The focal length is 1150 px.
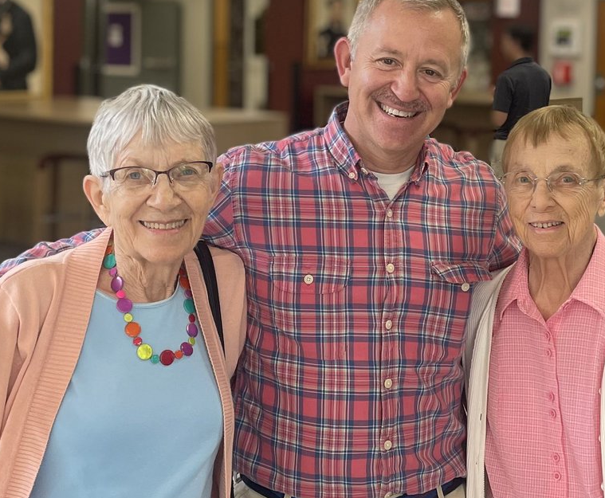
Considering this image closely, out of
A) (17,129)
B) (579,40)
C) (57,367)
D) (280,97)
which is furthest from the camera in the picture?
(579,40)

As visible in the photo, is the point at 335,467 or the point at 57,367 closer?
the point at 57,367

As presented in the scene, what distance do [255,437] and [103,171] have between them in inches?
23.1

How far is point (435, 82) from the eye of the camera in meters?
2.02

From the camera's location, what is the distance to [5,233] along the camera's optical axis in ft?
33.5

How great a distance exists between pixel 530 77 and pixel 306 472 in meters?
0.82

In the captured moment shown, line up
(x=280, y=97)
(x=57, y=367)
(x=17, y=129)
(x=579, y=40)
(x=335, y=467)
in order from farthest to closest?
1. (x=579, y=40)
2. (x=280, y=97)
3. (x=17, y=129)
4. (x=335, y=467)
5. (x=57, y=367)

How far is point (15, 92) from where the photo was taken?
10.6m

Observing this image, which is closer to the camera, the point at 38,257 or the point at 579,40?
the point at 38,257

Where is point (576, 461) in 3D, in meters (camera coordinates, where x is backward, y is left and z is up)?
(-1.80, -0.43, -0.34)

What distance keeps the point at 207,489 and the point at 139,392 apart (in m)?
0.21

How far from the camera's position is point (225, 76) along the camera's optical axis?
63.7 ft

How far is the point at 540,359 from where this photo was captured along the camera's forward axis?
6.08 feet

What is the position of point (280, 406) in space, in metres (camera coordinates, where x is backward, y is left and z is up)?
(-1.98, 0.04, -0.27)

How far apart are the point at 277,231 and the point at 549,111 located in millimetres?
503

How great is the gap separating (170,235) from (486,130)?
33.0ft

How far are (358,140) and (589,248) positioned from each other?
453 millimetres

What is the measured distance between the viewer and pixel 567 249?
1835mm

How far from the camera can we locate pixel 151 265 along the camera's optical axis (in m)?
1.72

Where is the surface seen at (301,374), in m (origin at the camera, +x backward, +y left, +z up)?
(-1.96, 0.00, -0.21)

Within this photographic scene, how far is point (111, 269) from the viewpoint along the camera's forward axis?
1727mm

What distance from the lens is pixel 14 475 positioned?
5.30 feet

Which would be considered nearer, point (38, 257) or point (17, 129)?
point (38, 257)
